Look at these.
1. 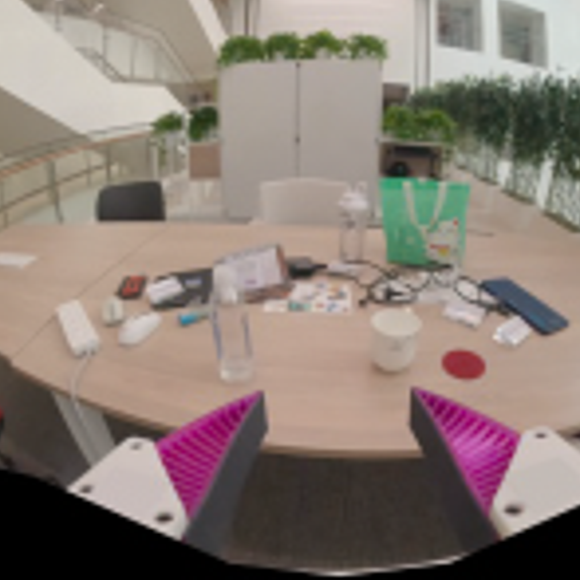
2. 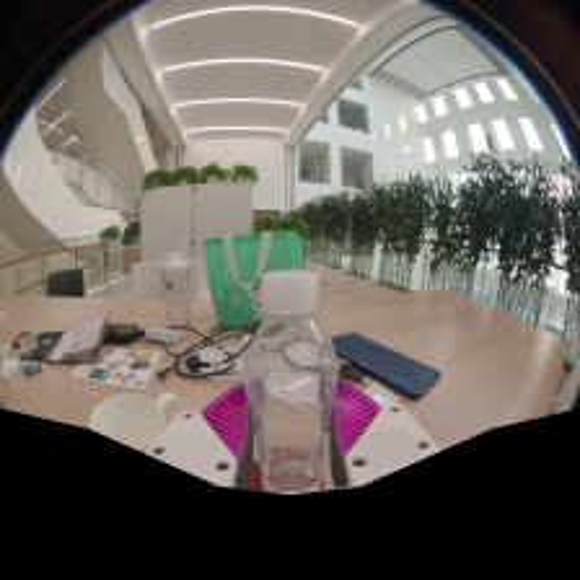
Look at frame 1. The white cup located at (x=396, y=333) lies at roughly 0.57 m from the camera.
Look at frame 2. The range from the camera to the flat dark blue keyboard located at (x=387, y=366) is 0.41 m.
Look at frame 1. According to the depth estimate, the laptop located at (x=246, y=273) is 0.96 m from the camera.
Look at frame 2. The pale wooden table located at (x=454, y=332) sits 0.58 m from the camera.
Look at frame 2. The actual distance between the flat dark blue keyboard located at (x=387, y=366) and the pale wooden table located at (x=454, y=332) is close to 0.37 m.
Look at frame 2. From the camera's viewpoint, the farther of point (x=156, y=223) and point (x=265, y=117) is point (x=265, y=117).
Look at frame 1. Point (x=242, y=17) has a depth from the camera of 6.48 m.
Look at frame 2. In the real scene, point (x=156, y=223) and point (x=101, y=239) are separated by 1.04 m, point to point.
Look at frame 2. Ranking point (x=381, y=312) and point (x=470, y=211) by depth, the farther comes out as point (x=470, y=211).
